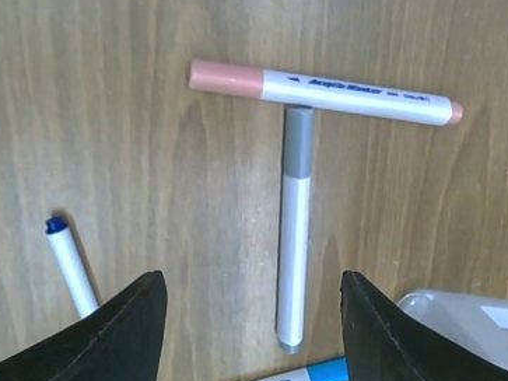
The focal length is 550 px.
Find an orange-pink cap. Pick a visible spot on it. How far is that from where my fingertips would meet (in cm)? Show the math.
Where the fingertips would meet: pixel (251, 284), depth ≈ 14.9 cm
Orange-pink cap: pixel (209, 76), depth ≈ 22.9 cm
Ahead = object depth - fingertip depth = 22.9 - 14.9 = 8.0 cm
Right of the fingertips ≈ -2.1 cm
Down from the fingertips ≈ -7.6 cm
Distance = √(ahead² + right² + down²) = √(8.0² + (-2.1)² + (-7.6)²) = 11.2 cm
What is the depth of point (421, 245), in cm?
28.0
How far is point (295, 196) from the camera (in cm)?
25.1
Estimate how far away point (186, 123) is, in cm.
24.1
